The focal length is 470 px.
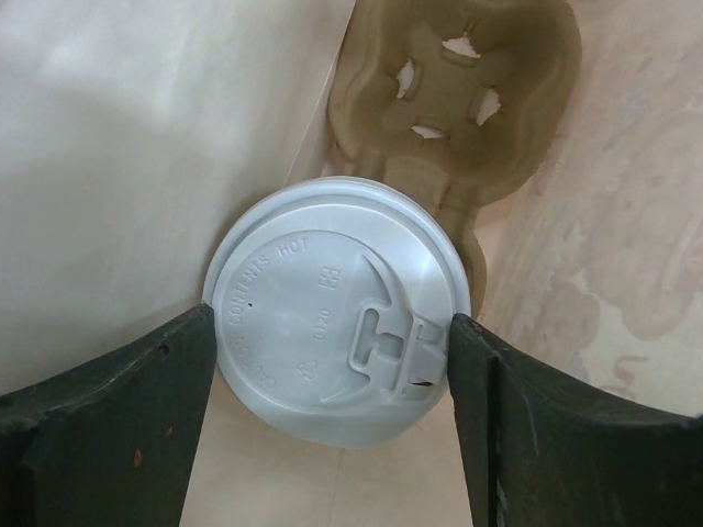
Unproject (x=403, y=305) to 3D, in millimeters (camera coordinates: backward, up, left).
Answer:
(-143, -13, -16)

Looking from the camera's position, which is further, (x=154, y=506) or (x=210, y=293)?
(x=210, y=293)

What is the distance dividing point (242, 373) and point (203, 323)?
0.078 feet

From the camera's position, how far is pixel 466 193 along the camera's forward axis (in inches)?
7.00

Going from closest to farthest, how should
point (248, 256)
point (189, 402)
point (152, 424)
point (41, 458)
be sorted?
point (41, 458) < point (152, 424) < point (189, 402) < point (248, 256)

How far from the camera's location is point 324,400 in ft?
0.49

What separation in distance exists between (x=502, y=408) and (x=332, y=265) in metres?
0.07

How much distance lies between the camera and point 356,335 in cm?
14.4

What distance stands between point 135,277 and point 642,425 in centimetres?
12.0

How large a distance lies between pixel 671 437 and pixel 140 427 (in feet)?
0.30

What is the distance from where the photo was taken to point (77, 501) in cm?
7.4

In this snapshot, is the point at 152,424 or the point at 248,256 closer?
the point at 152,424

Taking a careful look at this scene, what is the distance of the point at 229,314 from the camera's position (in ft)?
0.48

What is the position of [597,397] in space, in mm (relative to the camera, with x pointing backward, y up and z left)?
(-80, -23, -42)

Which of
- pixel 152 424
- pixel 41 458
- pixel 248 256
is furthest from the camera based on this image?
pixel 248 256

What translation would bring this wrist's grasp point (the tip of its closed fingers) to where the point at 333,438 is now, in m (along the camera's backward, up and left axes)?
(0.000, -0.039, -0.001)

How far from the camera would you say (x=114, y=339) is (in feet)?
0.42

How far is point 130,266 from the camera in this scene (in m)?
0.13

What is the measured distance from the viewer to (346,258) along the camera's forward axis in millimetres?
144

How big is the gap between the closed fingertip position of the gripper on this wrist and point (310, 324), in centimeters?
0.7

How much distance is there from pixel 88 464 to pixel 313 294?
7.9 centimetres

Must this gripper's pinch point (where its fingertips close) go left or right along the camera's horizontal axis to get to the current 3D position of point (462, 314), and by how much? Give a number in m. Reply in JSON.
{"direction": "right", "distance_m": 0.039}

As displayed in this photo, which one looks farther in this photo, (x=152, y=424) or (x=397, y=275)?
(x=397, y=275)

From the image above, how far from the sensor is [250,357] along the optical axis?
14.8 cm

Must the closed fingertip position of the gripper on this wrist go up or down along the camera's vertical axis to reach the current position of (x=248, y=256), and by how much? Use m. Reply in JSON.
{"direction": "up", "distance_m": 0.019}

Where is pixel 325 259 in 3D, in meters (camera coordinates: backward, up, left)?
(-0.144, 0.001, 0.008)

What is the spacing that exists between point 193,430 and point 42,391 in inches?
2.02
